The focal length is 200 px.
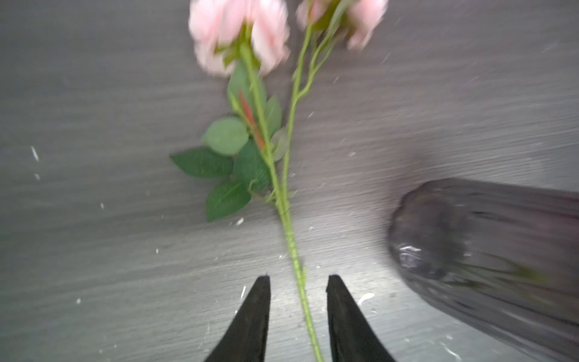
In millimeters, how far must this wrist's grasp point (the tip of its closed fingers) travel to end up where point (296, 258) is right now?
92

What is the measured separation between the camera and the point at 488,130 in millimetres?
216

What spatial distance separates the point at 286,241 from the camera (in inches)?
7.32

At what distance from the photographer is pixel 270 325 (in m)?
0.18

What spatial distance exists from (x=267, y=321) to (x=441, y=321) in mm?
201

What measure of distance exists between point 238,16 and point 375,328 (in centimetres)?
27.0

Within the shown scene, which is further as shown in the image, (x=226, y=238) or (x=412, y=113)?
(x=412, y=113)

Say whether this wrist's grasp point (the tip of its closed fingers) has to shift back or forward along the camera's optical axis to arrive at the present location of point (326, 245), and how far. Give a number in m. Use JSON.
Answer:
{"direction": "forward", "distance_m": 0.095}

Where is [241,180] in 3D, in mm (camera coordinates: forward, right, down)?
(172, -47, 6)

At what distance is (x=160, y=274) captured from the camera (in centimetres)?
17.3

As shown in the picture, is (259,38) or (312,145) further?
(312,145)

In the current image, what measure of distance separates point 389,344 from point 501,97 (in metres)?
0.27

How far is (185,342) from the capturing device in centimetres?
17.2

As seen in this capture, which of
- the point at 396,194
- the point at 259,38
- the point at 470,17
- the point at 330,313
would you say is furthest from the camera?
the point at 470,17

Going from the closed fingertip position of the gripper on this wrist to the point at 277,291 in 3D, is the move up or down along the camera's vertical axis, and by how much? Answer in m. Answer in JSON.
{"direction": "down", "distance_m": 0.049}

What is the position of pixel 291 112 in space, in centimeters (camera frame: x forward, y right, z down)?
(18.9, -0.5, -5.3)

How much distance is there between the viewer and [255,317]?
0.07 metres

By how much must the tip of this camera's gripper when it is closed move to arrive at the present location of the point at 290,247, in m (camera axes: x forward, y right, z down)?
(0.090, -0.005, 0.012)

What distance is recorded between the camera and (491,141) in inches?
8.49

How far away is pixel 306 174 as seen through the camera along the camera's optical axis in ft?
0.63

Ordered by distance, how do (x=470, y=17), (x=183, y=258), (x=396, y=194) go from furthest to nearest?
(x=470, y=17) → (x=396, y=194) → (x=183, y=258)

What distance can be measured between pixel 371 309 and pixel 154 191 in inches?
8.75

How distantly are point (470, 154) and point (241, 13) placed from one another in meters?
0.25

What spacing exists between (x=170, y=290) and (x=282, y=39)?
8.42 inches

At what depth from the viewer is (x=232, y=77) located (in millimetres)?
173

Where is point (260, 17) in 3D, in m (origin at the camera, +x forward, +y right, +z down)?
(0.141, -0.025, -0.101)

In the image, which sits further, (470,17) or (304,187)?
(470,17)
